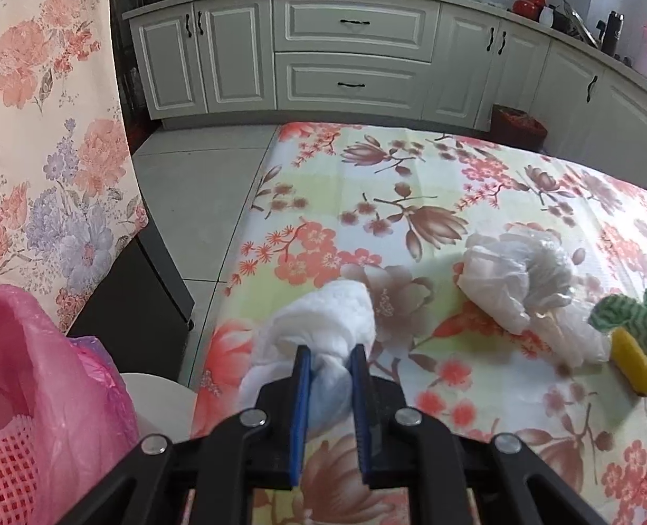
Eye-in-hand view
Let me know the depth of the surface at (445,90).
It's 136.7 centimeters away.
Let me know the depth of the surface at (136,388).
It's 29.9 centimeters away.
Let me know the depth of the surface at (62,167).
It's 32.3 centimeters away.
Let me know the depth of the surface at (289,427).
It's 7.7 centimeters away.
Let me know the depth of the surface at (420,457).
It's 6.2 centimeters away.
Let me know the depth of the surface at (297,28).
It's 120.1 centimeters away.
